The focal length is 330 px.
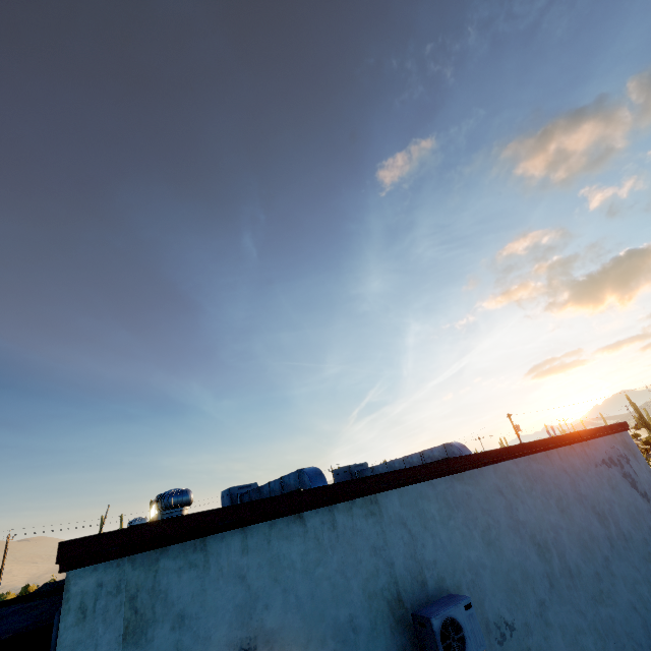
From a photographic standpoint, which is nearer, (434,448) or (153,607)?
(153,607)

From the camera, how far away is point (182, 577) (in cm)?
349

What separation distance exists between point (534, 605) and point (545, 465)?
2.85 m

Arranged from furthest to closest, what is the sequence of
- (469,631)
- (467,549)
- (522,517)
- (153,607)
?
(522,517) → (467,549) → (469,631) → (153,607)

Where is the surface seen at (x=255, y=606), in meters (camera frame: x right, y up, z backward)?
(-0.78, -3.15, -3.65)

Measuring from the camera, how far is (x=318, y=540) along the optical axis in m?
4.30

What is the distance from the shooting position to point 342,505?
15.4 ft

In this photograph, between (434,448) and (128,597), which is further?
(434,448)

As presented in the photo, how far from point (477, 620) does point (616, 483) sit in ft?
21.6

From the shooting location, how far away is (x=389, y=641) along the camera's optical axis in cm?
409

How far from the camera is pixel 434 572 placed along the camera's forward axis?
482cm

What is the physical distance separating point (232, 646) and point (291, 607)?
702mm

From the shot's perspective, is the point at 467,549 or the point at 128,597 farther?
the point at 467,549

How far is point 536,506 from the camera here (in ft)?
21.3

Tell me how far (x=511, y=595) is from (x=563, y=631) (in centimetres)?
115

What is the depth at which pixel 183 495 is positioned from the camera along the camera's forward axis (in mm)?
5695

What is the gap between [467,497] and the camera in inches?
228

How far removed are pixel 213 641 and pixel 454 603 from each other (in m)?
3.06

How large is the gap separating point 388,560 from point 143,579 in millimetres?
3097

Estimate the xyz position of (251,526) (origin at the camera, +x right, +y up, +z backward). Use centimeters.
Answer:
(-91, -248, -402)

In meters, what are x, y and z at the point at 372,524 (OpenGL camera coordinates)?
(0.69, -2.90, -4.75)

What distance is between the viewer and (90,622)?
3.03m

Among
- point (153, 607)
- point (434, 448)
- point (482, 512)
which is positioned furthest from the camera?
point (434, 448)
